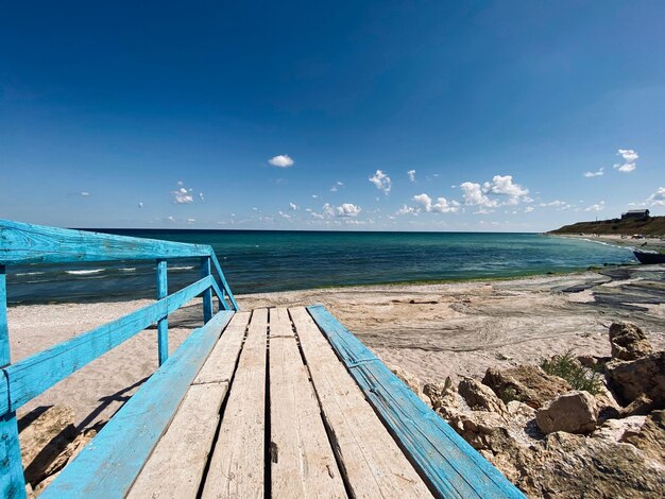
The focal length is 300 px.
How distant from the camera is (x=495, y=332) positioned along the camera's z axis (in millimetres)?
9344

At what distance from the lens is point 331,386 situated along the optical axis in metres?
2.13

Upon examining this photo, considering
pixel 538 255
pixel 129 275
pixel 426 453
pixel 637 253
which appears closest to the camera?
pixel 426 453

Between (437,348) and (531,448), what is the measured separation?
5.64 metres

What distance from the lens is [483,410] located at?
12.7 feet

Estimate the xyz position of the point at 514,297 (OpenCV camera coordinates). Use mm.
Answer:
(8658, 2297, 14422)

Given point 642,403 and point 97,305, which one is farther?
point 97,305

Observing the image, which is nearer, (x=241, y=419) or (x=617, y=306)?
(x=241, y=419)

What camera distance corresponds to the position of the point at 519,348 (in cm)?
795

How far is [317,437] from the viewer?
1591 millimetres

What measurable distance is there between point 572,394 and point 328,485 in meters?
3.41

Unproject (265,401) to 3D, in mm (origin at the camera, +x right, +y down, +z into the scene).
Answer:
(-441, 996, 1982)

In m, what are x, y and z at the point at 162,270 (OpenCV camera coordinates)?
(-1.67, 0.20, 2.97)

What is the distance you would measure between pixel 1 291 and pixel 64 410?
11.4ft

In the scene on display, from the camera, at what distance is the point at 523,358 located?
7.28 metres

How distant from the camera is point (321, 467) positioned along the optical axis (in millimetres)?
1383

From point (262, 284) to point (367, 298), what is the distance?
785cm

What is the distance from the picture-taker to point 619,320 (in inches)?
401

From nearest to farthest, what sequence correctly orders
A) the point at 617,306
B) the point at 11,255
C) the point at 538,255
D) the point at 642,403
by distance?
the point at 11,255
the point at 642,403
the point at 617,306
the point at 538,255

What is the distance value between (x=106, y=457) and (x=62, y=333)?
11.3m

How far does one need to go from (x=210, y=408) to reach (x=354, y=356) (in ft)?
3.99

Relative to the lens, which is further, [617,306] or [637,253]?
[637,253]

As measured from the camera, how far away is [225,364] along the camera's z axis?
2.54 m
